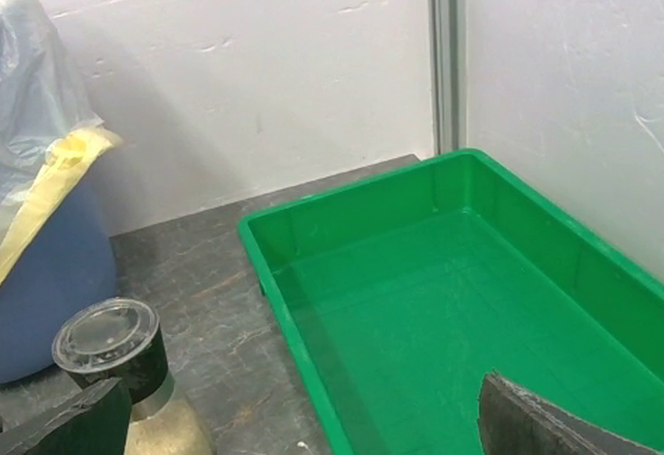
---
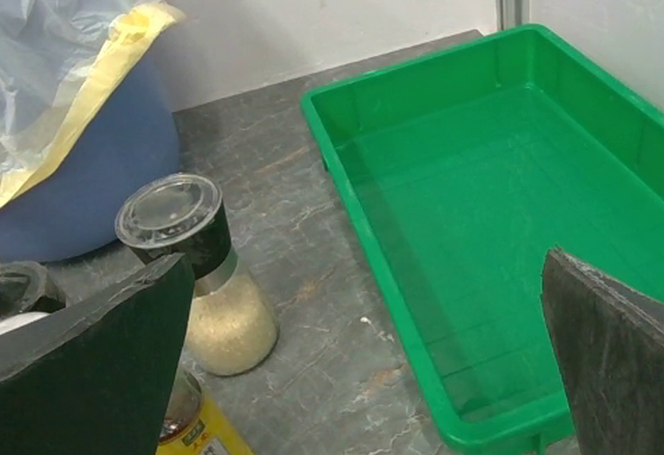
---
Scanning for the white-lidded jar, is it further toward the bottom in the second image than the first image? no
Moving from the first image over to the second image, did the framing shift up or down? down
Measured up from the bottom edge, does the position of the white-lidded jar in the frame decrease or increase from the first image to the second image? increase
